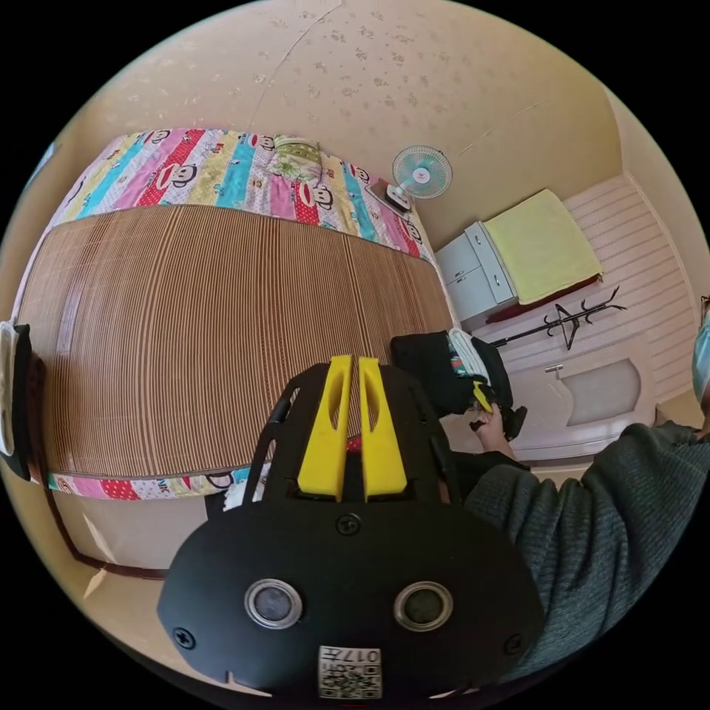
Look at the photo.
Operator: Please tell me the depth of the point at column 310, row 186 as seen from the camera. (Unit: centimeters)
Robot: Around 83.4cm.
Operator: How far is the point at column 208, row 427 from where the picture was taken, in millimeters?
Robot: The camera is 432mm from the point at column 208, row 427.
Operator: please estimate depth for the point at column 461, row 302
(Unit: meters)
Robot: It's about 2.076m away.
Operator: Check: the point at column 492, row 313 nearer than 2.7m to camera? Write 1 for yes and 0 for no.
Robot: 1
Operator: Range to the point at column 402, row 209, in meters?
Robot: Depth: 1.248m.
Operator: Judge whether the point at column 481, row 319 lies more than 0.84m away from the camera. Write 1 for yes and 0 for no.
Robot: 1
